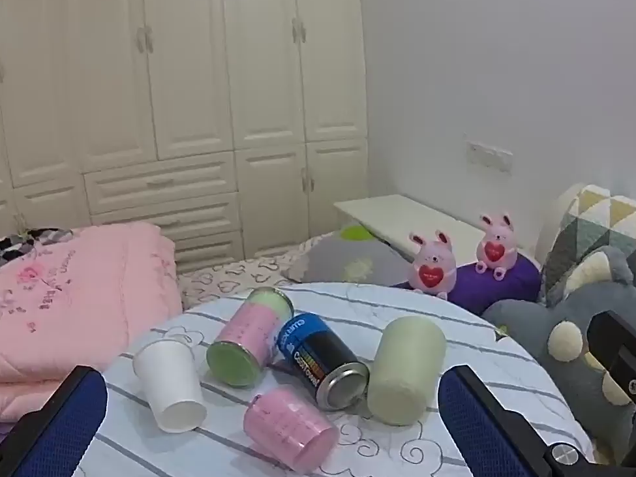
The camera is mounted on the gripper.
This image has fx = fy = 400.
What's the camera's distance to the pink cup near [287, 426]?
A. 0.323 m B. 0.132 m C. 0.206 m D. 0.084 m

A

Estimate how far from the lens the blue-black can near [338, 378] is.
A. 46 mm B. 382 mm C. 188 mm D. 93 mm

B

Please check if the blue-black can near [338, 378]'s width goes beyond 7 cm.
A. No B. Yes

A

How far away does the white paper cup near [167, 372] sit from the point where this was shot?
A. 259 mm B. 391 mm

B

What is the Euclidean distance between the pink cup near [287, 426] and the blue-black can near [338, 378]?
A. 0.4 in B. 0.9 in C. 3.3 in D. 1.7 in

C

